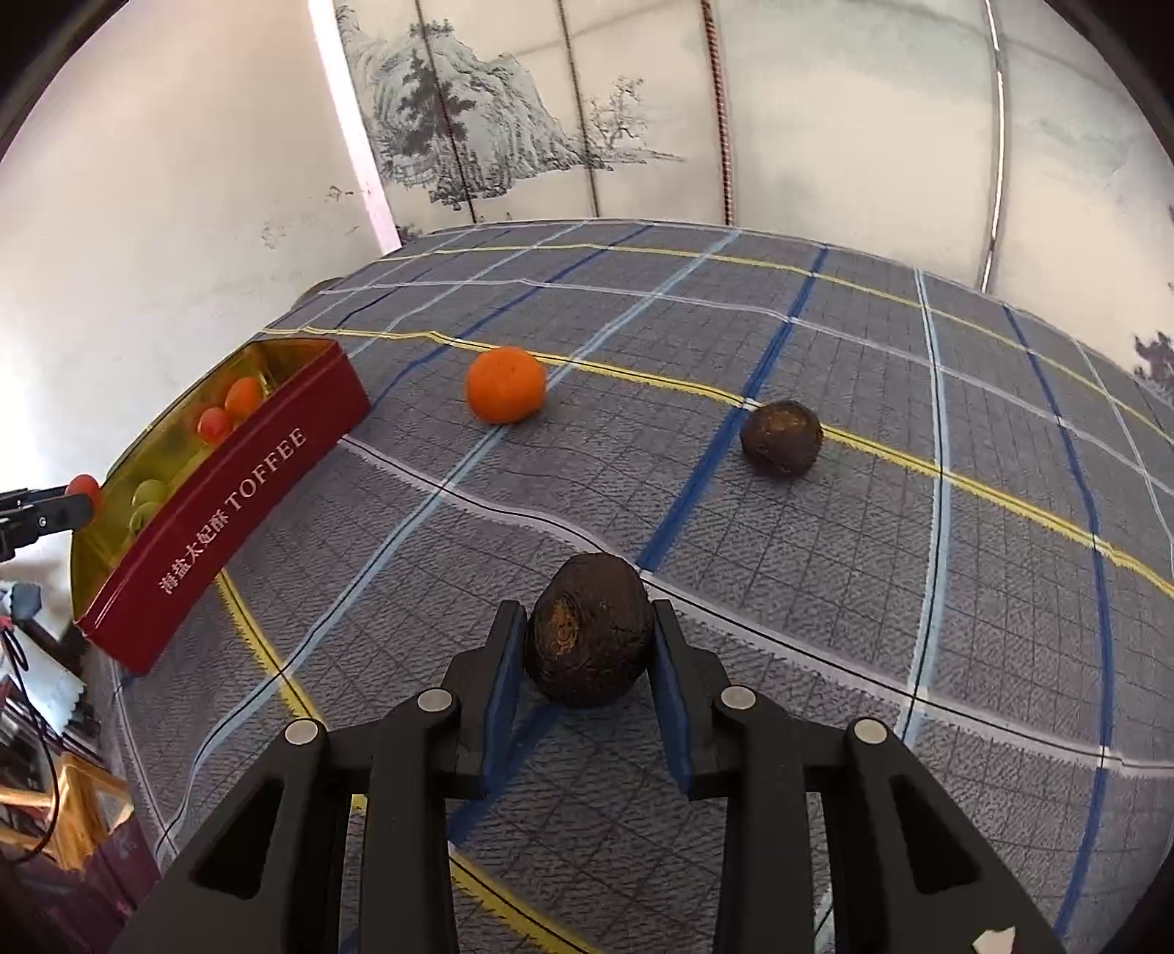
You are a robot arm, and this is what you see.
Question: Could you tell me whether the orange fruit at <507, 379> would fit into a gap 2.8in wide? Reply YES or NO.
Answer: YES.

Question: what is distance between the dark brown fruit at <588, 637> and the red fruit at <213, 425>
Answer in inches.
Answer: 13.4

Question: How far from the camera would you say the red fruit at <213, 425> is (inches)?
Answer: 10.2

